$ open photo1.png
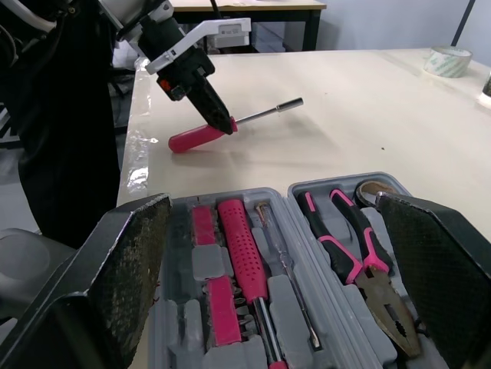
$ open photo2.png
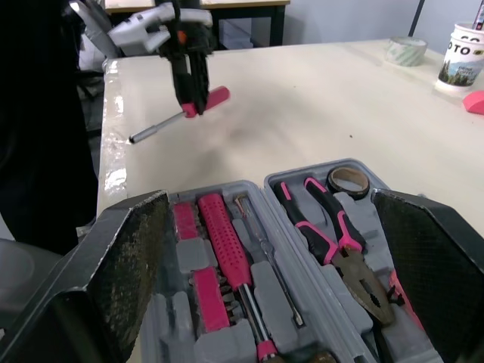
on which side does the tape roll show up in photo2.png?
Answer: Right
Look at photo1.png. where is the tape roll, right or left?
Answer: Right
